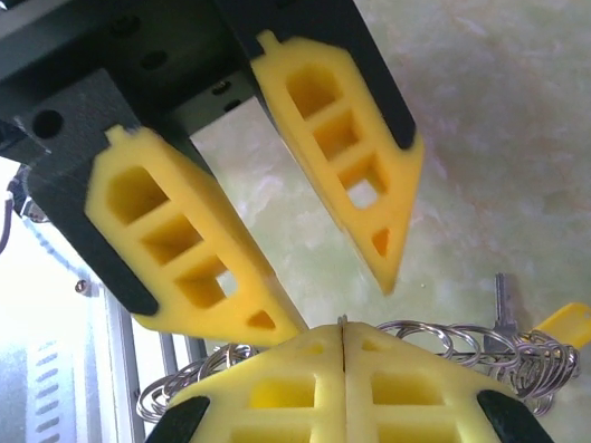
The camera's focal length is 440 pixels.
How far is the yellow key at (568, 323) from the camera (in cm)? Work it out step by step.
Actual size ~ 2.3 cm
Endpoints: (560, 342), (579, 303)
Size in pixels = sqrt((579 - 560)**2 + (342 - 303)**2) = 43 px
Distance = focal length * actual size / size in pixels = 440 * 2.3 / 43 = 23.5 cm
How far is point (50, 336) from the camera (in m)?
0.325
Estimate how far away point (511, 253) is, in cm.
25.7
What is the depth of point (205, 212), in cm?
9.3
